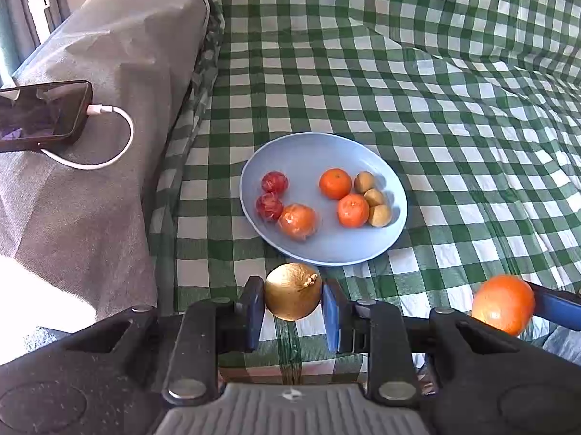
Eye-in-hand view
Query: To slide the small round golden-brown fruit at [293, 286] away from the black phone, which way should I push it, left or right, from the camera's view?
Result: right
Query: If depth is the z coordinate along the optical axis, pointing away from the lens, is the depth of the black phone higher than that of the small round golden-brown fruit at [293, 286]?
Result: yes
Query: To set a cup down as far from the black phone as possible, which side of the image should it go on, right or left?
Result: right
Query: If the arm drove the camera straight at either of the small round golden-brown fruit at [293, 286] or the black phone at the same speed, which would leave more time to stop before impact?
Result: the black phone
